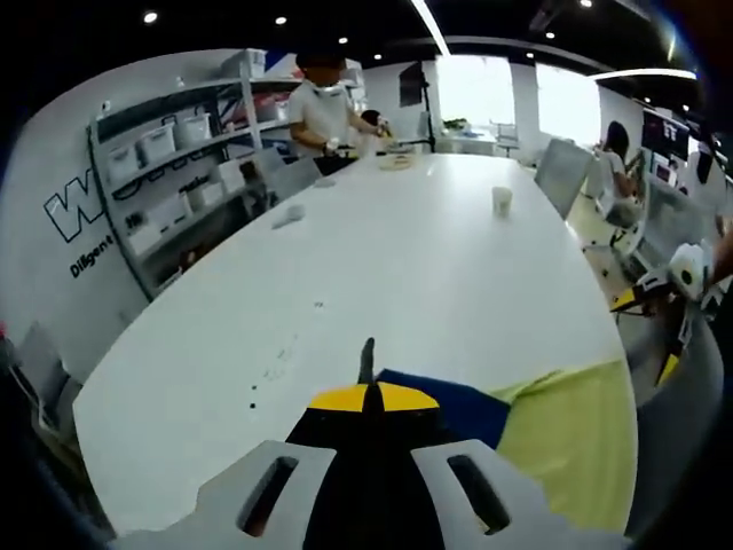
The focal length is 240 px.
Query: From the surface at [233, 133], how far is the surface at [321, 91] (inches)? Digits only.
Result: 39
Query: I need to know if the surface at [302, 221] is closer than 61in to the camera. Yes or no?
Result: yes
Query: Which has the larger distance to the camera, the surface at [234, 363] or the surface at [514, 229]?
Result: surface at [514, 229]
